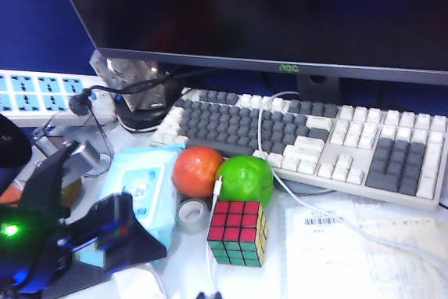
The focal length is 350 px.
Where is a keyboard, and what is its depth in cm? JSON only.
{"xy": [374, 153], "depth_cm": 47.4}
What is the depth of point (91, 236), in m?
0.285
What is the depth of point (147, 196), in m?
0.501
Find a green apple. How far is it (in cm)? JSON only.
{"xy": [247, 174], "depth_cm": 45.2}
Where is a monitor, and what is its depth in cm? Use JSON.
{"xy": [413, 27], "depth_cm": 32.9}
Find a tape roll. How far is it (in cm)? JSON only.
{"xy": [193, 213], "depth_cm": 50.7}
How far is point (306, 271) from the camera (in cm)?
41.5
